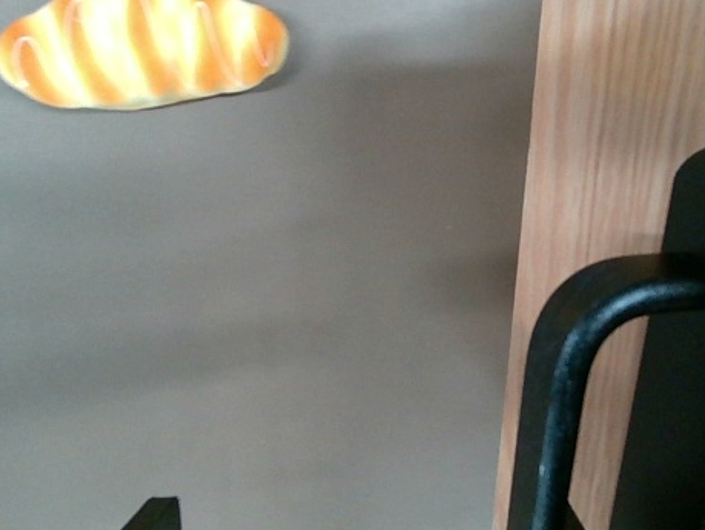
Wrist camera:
Operator: What's farther from the viewpoint: the spot at pixel (x=567, y=218) or the handle bar located at (x=561, y=432)?
1) the spot at pixel (x=567, y=218)
2) the handle bar located at (x=561, y=432)
Robot: 1)
Operator: The spot at pixel (x=607, y=424): more than 26 centimetres from the lens or not?
1) No
2) Yes
Robot: 1)
Operator: Can you estimate how far the spot at pixel (x=564, y=214) is from the handle bar located at (x=561, y=432)?
1) 8 centimetres
2) 3 centimetres
3) 5 centimetres
4) 2 centimetres
Robot: 1)
Operator: Checking: how far is the spot at pixel (x=670, y=60) from my camera right now?
1) 13 centimetres
2) 25 centimetres
Robot: 1)
Operator: how far away is the spot at pixel (x=155, y=443) from the camera in this shot
1) 20 centimetres
2) 152 centimetres
3) 39 centimetres
4) 77 centimetres
Robot: 3)
Operator: The spot at pixel (x=564, y=214) — depth?
1) 17 centimetres
2) 35 centimetres
Robot: 1)
Operator: Camera distance of the spot at pixel (x=698, y=86)?
1) 6 centimetres
2) 12 centimetres
Robot: 2)
Operator: Checking: how far is the spot at pixel (x=612, y=484) from my camera right now?
1) 9 centimetres
2) 3 centimetres
3) 5 centimetres
4) 15 centimetres
Robot: 4)
